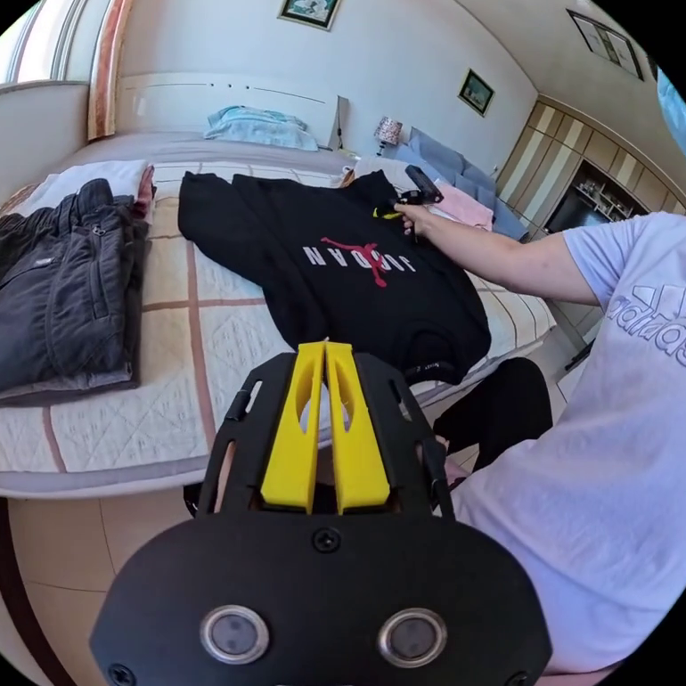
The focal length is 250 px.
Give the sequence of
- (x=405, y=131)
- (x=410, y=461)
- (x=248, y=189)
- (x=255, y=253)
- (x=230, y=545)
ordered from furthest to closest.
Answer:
(x=405, y=131) > (x=248, y=189) > (x=255, y=253) > (x=410, y=461) > (x=230, y=545)

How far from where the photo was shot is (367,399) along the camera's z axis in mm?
92

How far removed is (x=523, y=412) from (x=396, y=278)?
42.1 centimetres

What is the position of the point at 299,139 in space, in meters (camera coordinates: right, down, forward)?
(-0.273, -1.494, 1.466)

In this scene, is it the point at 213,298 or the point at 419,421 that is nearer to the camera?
the point at 419,421

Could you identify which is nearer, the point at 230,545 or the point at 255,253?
the point at 230,545

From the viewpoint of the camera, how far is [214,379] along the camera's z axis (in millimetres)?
241

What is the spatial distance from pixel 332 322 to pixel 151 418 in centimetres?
25.2

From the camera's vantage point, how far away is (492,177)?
306.4 cm

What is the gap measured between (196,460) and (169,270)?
263 mm

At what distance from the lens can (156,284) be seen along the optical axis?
10.71 inches

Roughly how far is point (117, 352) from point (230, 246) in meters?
0.247

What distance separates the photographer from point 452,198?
864 millimetres

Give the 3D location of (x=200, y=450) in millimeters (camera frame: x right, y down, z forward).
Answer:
(-152, 116, 227)

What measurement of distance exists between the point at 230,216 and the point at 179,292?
24.7 centimetres

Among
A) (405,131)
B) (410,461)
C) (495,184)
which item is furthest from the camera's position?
(495,184)

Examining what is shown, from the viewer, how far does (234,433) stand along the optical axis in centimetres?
7.3

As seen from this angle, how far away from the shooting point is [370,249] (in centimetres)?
52.9

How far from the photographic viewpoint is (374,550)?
44 millimetres

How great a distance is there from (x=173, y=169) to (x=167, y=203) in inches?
14.39

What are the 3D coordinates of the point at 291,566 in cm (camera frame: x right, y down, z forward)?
(-0.9, 4.7, 3.9)

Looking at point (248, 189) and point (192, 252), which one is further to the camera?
point (248, 189)

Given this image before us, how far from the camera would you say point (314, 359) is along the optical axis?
0.366 ft
